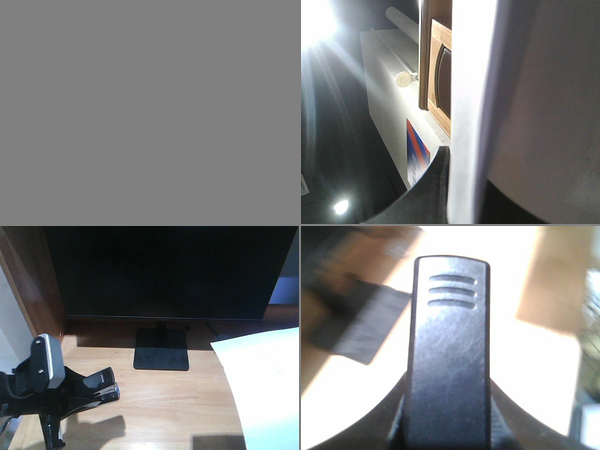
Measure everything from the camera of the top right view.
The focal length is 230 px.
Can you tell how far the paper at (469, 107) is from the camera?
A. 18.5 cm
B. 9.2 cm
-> B. 9.2 cm
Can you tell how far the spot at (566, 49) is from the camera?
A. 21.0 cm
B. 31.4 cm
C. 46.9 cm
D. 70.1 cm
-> A. 21.0 cm
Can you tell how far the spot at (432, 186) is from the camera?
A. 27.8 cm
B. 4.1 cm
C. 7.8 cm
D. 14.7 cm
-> C. 7.8 cm
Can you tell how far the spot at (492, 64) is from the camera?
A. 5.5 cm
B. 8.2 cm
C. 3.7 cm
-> B. 8.2 cm
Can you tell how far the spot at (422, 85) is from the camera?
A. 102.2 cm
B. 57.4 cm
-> A. 102.2 cm
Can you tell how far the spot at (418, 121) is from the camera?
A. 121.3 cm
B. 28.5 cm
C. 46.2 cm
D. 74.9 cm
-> A. 121.3 cm
